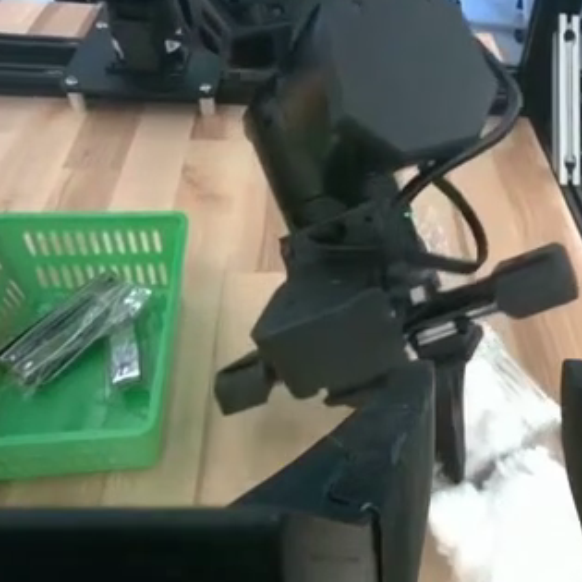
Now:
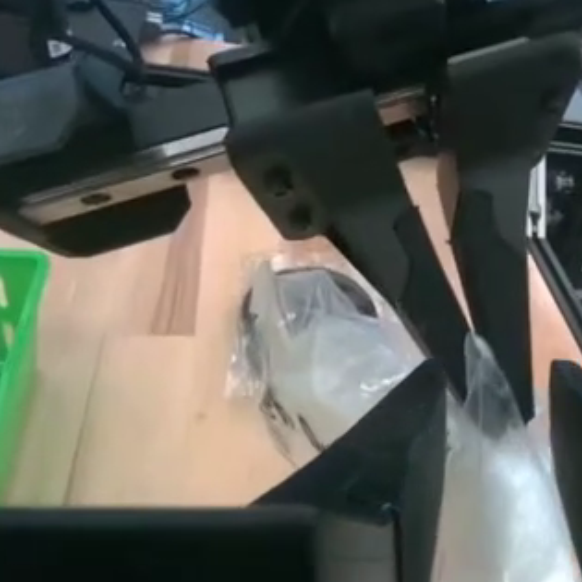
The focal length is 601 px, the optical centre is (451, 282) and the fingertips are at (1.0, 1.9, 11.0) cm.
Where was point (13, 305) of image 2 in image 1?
[166, 251]
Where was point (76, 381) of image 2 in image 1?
[209, 304]
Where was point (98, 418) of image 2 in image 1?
[226, 329]
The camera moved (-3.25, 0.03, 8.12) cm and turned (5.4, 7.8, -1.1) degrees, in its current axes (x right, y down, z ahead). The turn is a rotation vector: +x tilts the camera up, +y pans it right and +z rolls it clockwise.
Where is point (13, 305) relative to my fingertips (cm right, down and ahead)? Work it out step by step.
Same point in image 1: (166, 251)
Lens distortion: small
Corrected for the turn = (166, 251) rotated by (-5.4, -7.8, 1.1) degrees = (59, 301)
Parallax in x = 59 − 13 = 46 px
Pixels from centre = 59 − 451 = -392 px
Depth = (focal length × move right − pixels from centre × move ahead) ÷ parallax = (601 × (-3.25) − (-392) × 8.12) ÷ 46 = (-1953.25 − (-3183.04)) ÷ 46 = 1229.79 ÷ 46 = 26.7 cm
Right of the camera ≈ -19.7 cm
Down from the camera ≈ 1.0 cm
From the fingertips = (right, down, depth) − fingertips = (-19.7, 1.0, 26.7) − (1.0, 1.9, 11.0) = (-20.7, -0.9, 15.7) cm
Between the fingers? no
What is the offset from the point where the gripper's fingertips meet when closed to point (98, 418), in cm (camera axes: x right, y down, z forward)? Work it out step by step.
Same point in image 1: (226, 329)
Lens distortion: small
Corrected for the turn = (226, 329) rotated by (-5.4, -7.8, 1.1) degrees = (122, 386)
Parallax in y = 386 − 418 = -32 px
Pixels from centre = 386 − 282 = 104 px
Depth = (focal length × move down − pixels from centre × move ahead) ÷ parallax = (601 × 0.03 − 104 × 8.12) ÷ (-32) = (18.03 − 844.48) ÷ (-32) = -826.45 ÷ (-32) = 25.8 cm
Right of the camera ≈ -15.3 cm
Down from the camera ≈ 5.9 cm
From the fingertips = (right, down, depth) − fingertips = (-15.3, 5.9, 25.8) − (1.0, 1.9, 11.0) = (-16.3, 4.0, 14.8) cm
Between the fingers? no
